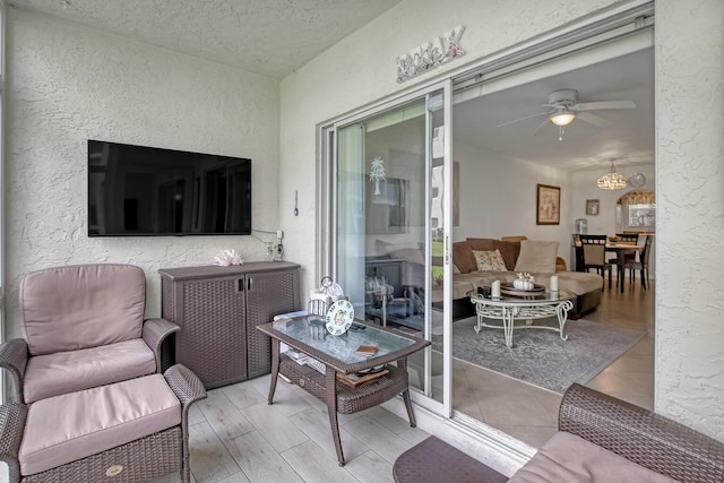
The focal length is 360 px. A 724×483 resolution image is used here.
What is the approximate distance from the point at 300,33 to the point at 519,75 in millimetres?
1688

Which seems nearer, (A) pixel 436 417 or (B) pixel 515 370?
(A) pixel 436 417

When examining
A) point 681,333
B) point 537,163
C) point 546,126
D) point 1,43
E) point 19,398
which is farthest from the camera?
point 537,163

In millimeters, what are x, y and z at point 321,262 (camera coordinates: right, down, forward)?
(-367, 196, 3293)

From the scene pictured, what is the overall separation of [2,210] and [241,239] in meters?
1.66

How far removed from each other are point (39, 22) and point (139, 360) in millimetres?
2467

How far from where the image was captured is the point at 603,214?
838cm

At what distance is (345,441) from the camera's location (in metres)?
2.14

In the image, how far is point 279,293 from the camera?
3.19 m

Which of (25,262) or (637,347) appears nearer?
(25,262)

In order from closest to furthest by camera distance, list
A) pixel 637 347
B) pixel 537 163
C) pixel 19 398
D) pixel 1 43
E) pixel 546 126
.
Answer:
1. pixel 19 398
2. pixel 1 43
3. pixel 637 347
4. pixel 546 126
5. pixel 537 163

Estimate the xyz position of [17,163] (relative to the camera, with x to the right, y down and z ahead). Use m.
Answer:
(-2.36, -0.53, 2.47)

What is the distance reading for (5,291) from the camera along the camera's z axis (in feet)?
7.99

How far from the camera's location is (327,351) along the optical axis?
6.67 feet

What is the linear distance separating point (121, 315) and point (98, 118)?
151cm

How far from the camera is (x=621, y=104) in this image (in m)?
3.48

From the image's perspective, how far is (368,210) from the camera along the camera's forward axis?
292cm

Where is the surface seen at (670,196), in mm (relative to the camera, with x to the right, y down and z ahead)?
(1171, -172, 1371)

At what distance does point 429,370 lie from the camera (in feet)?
7.94

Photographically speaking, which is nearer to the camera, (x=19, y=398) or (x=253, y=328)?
(x=19, y=398)

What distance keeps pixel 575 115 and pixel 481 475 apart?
3.74 m

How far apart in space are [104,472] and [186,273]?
151 cm

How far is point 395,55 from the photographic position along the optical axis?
2443 mm
